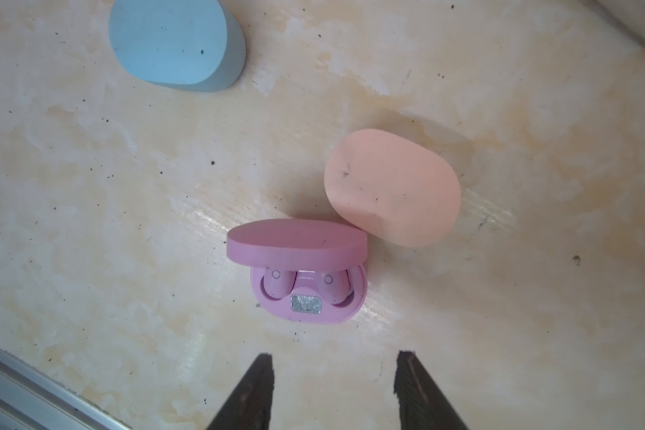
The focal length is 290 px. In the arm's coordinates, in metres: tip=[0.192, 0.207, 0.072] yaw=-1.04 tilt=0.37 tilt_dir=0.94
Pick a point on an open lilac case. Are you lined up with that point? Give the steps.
Open lilac case: pixel (319, 318)
Going straight down, the gripper lands at: (347, 307)
Offset right in the picture ≈ -0.014 m
Offset up in the picture ≈ -0.007 m
Picture right, in the arm's axes = (cos(yaw), sin(yaw)) = (cos(-1.04), sin(-1.04)) = (0.506, -0.862)
Picture up, in the arm's axes = (-sin(yaw), cos(yaw)) = (0.862, 0.506)
Move = offset right * picture right + offset up * picture up = -0.014 * (0.506, -0.862) + (-0.007) * (0.862, 0.506) = (-0.013, 0.009) m
Goal = tip + move = (0.192, 0.207) + (-0.013, 0.009) = (0.179, 0.216) m
Length of the move = sqrt((-0.013)^2 + 0.009^2) = 0.016 m
Lined up (within 0.02 m)? 0.016 < 0.02, so yes
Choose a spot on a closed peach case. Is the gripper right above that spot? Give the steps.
Closed peach case: pixel (391, 188)
Going straight down, the gripper lands at: (347, 307)
Offset right in the picture ≈ 0.019 m
Offset up in the picture ≈ 0.055 m
Picture right, in the arm's axes = (cos(yaw), sin(yaw)) = (cos(-1.04), sin(-1.04)) = (0.506, -0.862)
Picture up, in the arm's axes = (-sin(yaw), cos(yaw)) = (0.862, 0.506)
Move = offset right * picture right + offset up * picture up = 0.019 * (0.506, -0.862) + 0.055 * (0.862, 0.506) = (0.057, 0.011) m
Goal = tip + move = (0.192, 0.207) + (0.057, 0.011) = (0.249, 0.218) m
Length of the move = sqrt(0.057^2 + 0.011^2) = 0.058 m
Lined up (within 0.02 m)? 0.058 >= 0.02, so no
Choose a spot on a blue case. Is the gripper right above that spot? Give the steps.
Blue case: pixel (176, 35)
Going straight down, the gripper lands at: (347, 307)
Offset right in the picture ≈ -0.078 m
Offset up in the picture ≈ 0.116 m
Picture right, in the arm's axes = (cos(yaw), sin(yaw)) = (cos(-1.04), sin(-1.04)) = (0.506, -0.862)
Picture up, in the arm's axes = (-sin(yaw), cos(yaw)) = (0.862, 0.506)
Move = offset right * picture right + offset up * picture up = -0.078 * (0.506, -0.862) + 0.116 * (0.862, 0.506) = (0.061, 0.126) m
Goal = tip + move = (0.192, 0.207) + (0.061, 0.126) = (0.253, 0.333) m
Length of the move = sqrt(0.061^2 + 0.126^2) = 0.140 m
Lined up (within 0.02 m)? 0.140 >= 0.02, so no
